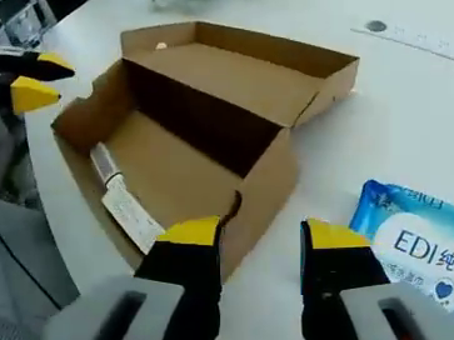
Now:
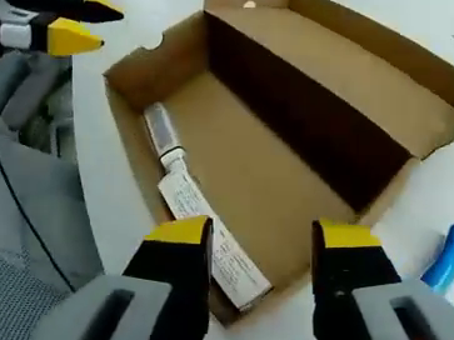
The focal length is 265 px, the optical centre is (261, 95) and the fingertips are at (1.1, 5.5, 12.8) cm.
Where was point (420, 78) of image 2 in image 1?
[308, 70]
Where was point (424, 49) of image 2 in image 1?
[311, 45]
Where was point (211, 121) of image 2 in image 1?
[143, 149]
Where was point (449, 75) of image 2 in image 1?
[335, 60]
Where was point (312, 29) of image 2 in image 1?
[218, 55]
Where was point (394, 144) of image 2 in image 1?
[271, 124]
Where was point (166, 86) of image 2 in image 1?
[104, 128]
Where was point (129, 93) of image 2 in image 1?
[74, 138]
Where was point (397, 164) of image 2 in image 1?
[271, 138]
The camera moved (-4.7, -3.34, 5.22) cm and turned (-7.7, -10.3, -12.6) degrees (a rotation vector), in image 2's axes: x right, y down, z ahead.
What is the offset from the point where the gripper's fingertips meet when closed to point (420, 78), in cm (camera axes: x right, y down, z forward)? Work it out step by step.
In image 1: (308, 70)
Lens distortion: too large to triangulate
Estimated depth ≈ 26.8 cm
Right of the camera ≈ 18.6 cm
Down from the camera ≈ -2.1 cm
From the fingertips = (right, down, depth) − fingertips = (18.6, -2.1, 26.8) − (1.1, 5.5, 12.8) = (17.5, -7.6, 14.0) cm
Between the fingers? no
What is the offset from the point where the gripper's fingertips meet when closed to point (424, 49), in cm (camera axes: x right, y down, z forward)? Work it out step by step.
In image 1: (311, 45)
Lens distortion: too large to triangulate
Estimated depth ≈ 25.9 cm
Right of the camera ≈ 18.7 cm
Down from the camera ≈ -5.3 cm
From the fingertips = (right, down, depth) − fingertips = (18.7, -5.3, 25.9) − (1.1, 5.5, 12.8) = (17.6, -10.8, 13.1) cm
Between the fingers? no
